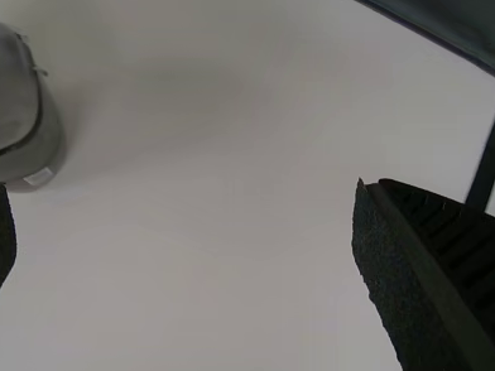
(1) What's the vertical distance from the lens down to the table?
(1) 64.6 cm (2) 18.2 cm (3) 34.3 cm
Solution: 3
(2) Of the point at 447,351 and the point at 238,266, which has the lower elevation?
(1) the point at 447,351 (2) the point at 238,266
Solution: 2
